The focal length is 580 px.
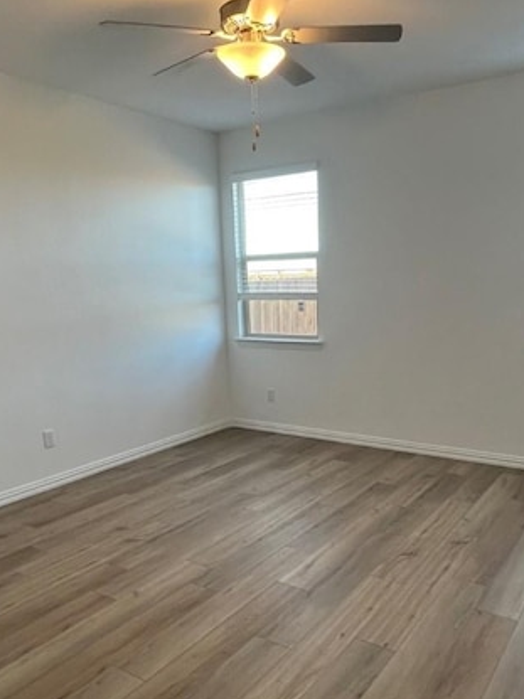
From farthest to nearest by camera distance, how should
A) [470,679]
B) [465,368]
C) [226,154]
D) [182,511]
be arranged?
[226,154]
[465,368]
[182,511]
[470,679]

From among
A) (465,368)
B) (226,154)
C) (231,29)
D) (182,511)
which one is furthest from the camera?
(226,154)

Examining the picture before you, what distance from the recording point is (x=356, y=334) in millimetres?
4832

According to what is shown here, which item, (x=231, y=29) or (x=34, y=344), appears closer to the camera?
(x=231, y=29)

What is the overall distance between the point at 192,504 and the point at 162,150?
2.84 m

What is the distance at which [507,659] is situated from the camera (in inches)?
79.3

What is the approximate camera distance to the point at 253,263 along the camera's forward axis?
5.43 m

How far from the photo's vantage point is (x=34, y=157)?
13.2 ft

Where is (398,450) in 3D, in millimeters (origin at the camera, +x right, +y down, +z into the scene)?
(1118, 863, 4663)

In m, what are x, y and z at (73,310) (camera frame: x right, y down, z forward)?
(-1.33, -0.23, 4.26)

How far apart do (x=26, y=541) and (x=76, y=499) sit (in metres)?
0.65

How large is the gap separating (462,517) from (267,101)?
320 centimetres

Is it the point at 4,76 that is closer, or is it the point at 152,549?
the point at 152,549

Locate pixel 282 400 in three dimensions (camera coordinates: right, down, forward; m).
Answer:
(0.19, 0.51, 5.32)

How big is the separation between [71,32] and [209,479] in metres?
2.76

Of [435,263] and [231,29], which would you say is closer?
[231,29]

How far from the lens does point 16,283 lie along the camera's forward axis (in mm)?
3928

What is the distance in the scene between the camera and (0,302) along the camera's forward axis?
3847mm

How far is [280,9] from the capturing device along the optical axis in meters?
2.63

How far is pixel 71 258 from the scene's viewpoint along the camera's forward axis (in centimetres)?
425

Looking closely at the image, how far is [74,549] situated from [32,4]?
263 cm

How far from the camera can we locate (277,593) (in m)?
2.55

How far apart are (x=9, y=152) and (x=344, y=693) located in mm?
3617
